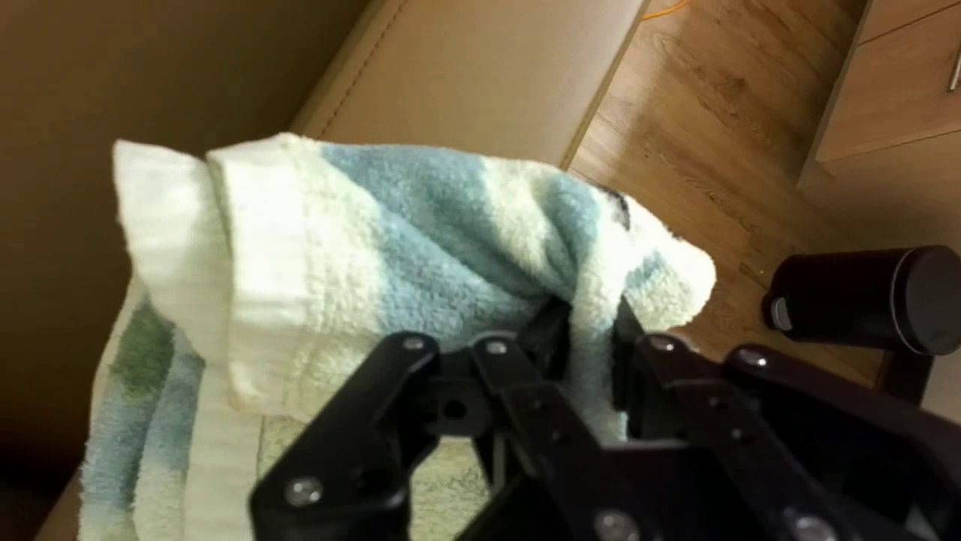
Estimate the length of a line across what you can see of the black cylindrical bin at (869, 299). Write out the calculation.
True size ≈ 18.8 cm
Opposite edges: (861, 252), (861, 346)
Size in the image = 346 - 252 = 94 px
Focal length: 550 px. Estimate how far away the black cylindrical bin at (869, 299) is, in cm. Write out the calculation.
Distance = focal length * true size / size in the image = 550 * 18.8 / 94 = 110.0 cm
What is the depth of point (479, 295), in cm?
14.9
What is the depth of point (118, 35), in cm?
36.0
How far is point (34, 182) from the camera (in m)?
0.345
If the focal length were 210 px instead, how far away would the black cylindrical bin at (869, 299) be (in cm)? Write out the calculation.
Distance = focal length * true size / size in the image = 210 * 18.8 / 94 = 42.0 cm
